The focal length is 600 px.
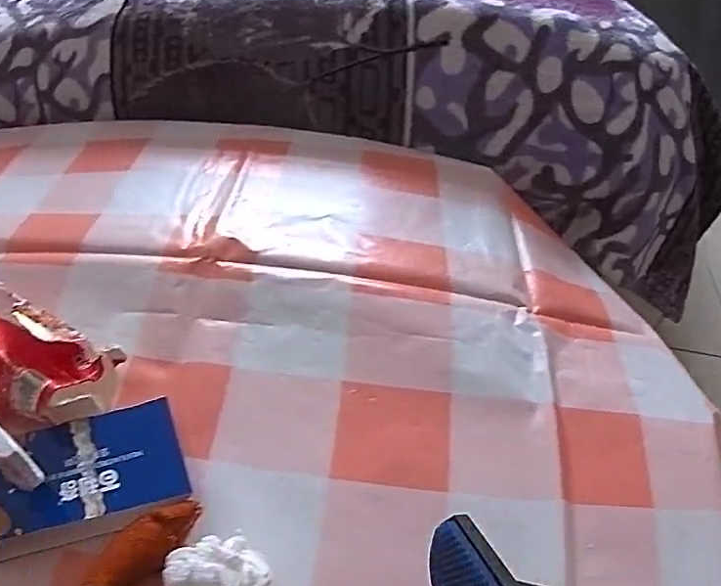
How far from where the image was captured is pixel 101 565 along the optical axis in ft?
0.680

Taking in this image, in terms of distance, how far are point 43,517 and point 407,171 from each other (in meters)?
0.343

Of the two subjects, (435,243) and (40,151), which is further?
(40,151)

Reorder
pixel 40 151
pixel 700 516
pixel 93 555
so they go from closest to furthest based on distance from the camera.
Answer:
pixel 93 555
pixel 700 516
pixel 40 151

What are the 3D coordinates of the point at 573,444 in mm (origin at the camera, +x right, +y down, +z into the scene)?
(113, 73, 291)

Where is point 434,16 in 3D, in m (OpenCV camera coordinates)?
(0.074, -0.235, 0.478)

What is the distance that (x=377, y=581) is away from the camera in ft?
0.771

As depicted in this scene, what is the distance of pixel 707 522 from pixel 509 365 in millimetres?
143

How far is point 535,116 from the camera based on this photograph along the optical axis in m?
0.485

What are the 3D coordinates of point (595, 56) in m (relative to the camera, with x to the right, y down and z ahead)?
(0.215, -0.206, 0.473)

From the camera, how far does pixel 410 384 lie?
1.008 ft

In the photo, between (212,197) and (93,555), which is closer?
(93,555)

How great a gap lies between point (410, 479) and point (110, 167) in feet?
1.054

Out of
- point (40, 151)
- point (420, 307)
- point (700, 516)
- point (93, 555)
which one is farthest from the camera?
point (40, 151)

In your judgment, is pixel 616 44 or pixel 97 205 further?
pixel 616 44

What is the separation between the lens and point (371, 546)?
9.69 inches

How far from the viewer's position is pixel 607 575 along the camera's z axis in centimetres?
24.3

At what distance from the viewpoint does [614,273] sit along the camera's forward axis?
1.647 feet

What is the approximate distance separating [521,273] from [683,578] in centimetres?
20.9

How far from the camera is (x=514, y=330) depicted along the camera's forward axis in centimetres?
34.0

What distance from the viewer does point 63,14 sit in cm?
49.2

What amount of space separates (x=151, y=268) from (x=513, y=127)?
32.2cm

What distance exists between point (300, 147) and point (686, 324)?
592 mm
